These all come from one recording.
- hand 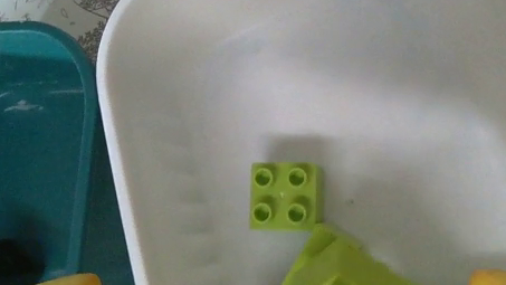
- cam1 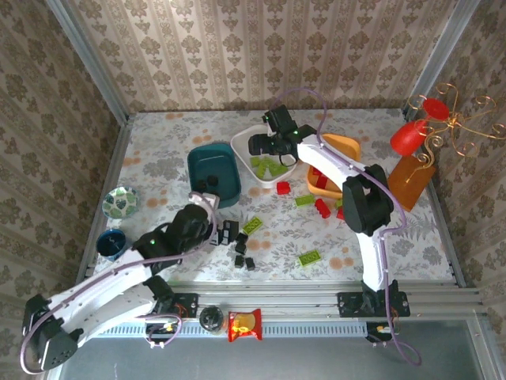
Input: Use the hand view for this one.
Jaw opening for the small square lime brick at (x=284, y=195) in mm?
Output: Close to 33 millimetres.
